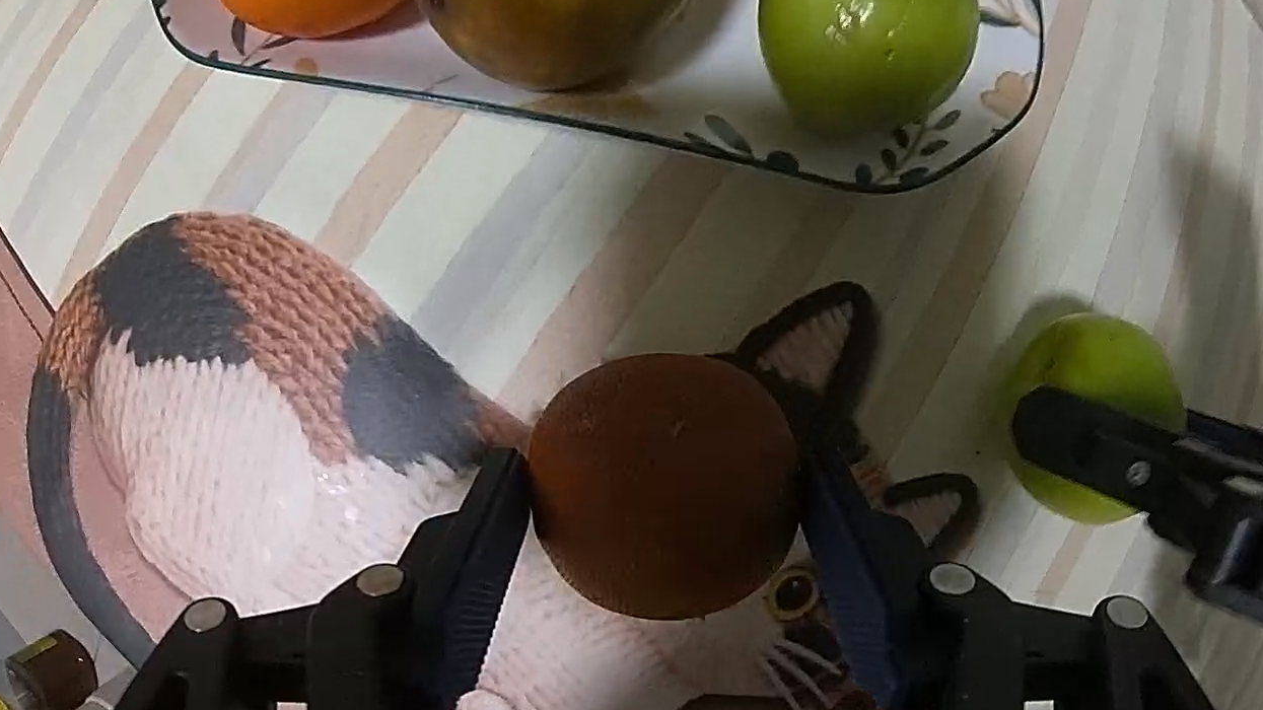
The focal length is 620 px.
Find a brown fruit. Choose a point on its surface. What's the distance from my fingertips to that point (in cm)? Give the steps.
Where the fingertips would meet: pixel (659, 458), depth: about 13.1 cm
Brown fruit: pixel (664, 459), depth: about 10.0 cm
Forward = object depth - fingertip depth = 10.0 - 13.1 = -3.1 cm
Right of the fingertips: about 0.1 cm
Down from the fingertips: about -0.8 cm
Straight-line distance = sqrt(forward^2 + right^2 + down^2) = sqrt((-3.1)^2 + 0.1^2 + (-0.8)^2) = 3.2 cm
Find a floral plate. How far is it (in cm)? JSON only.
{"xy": [704, 93], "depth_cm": 14.9}
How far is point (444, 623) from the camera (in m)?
0.07
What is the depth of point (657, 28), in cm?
12.0
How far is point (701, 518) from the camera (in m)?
0.10
